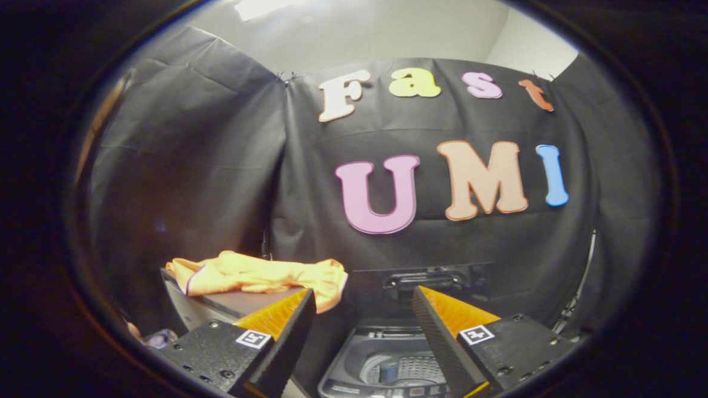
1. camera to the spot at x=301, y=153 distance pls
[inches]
33.4
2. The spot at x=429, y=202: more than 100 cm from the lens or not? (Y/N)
N
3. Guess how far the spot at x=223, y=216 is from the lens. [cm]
60.6
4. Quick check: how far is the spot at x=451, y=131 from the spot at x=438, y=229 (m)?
0.423
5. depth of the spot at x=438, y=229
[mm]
616
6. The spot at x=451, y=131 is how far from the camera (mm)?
638
